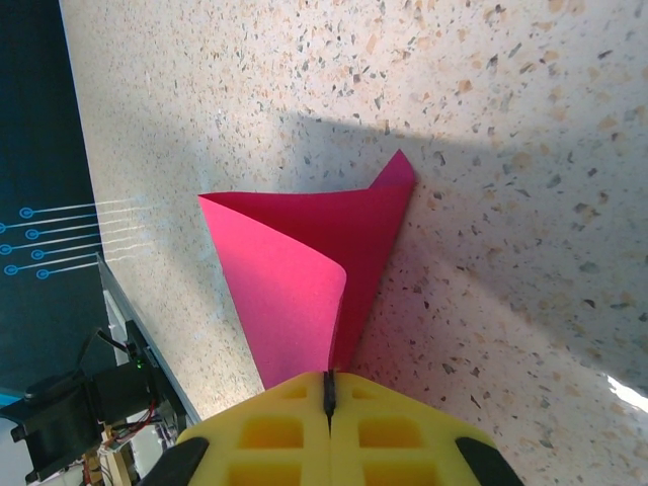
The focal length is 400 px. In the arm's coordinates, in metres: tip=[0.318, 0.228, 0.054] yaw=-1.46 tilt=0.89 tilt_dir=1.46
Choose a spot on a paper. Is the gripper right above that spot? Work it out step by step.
Paper: at (305, 257)
Spot straight below the gripper: (450, 330)
Offset right in the image ~ -0.032 m
Offset up in the image ~ 0.023 m
Image right, in the arm's axes = (cos(yaw), sin(yaw)) = (cos(-1.46), sin(-1.46)) = (0.111, -0.994)
Image up, in the arm's axes = (-sin(yaw), cos(yaw)) = (0.994, 0.111)
Move = offset right * image right + offset up * image up = -0.032 * (0.111, -0.994) + 0.023 * (0.994, 0.111) = (0.019, 0.034) m
Target = tip + move = (0.318, 0.228) + (0.019, 0.034) = (0.337, 0.262) m
Distance to move = sqrt(0.019**2 + 0.034**2) = 0.039 m
Lined up (within 0.02 m)? 0.039 >= 0.02, so no
